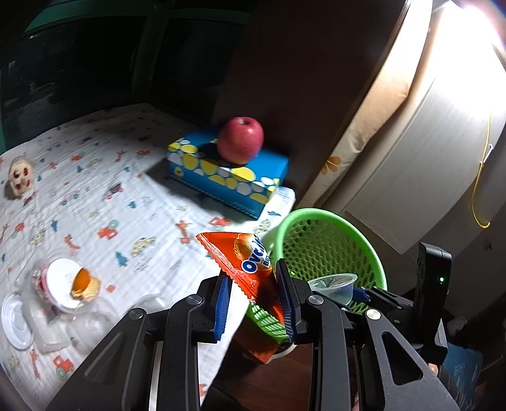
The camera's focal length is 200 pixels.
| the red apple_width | 8.1 centimeters |
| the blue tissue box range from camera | 33.9 centimeters |
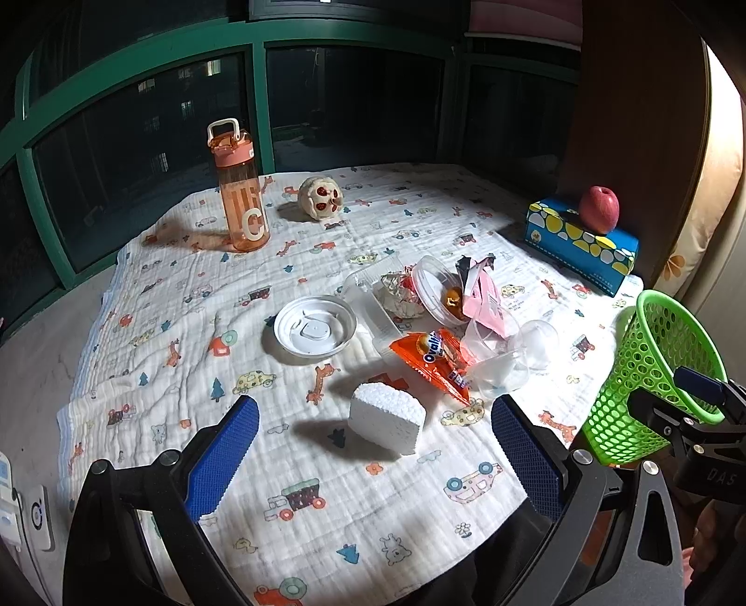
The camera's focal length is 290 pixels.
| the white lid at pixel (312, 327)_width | 9.7 centimeters |
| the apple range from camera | 34.2 centimeters |
